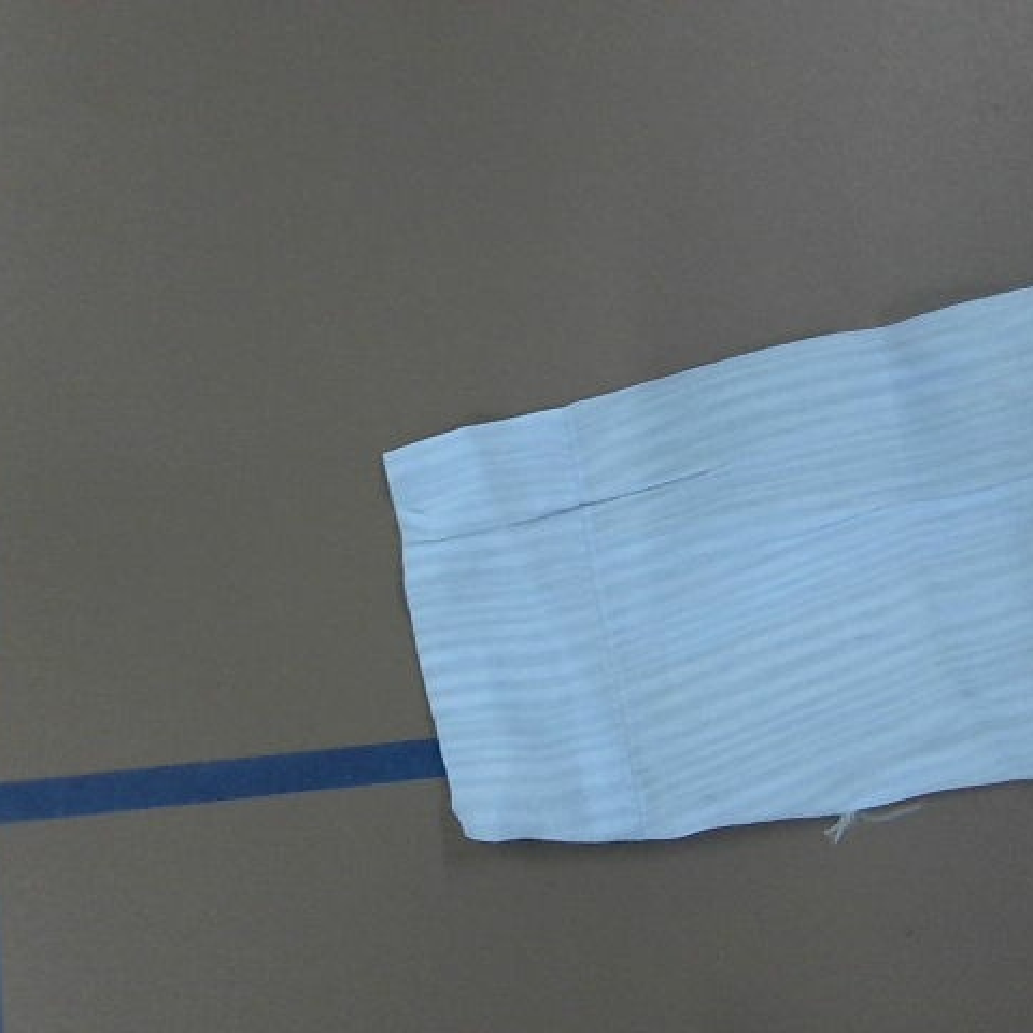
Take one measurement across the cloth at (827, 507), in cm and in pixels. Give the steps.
Physical size ≈ 12.3 cm
Edge pixels: (795, 343), (886, 801)
Apparent size = √((886 − 795)² + (801 − 343)²) = 467 px
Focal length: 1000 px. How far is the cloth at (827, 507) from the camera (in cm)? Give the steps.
Depth = focal length × physical size / apparent size = 1000 × 12.3 / 467 = 26.3 cm
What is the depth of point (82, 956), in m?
0.245
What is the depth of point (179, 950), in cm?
24.7
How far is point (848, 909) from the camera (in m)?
0.259
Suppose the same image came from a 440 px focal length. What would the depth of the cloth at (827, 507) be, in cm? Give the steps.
Depth = focal length × physical size / apparent size = 440 × 12.3 / 467 = 11.6 cm
